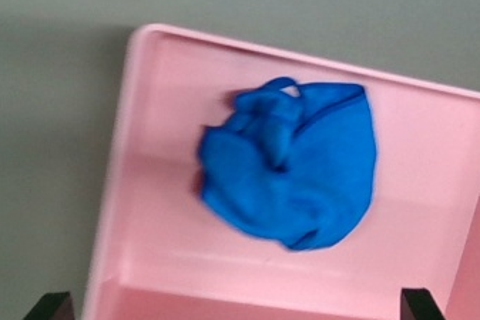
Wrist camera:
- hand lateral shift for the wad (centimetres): 2.6 right
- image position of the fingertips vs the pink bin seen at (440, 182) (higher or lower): lower
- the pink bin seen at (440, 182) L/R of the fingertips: right
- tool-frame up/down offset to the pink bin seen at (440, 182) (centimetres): 5.2 down
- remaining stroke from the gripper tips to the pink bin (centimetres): 31.9
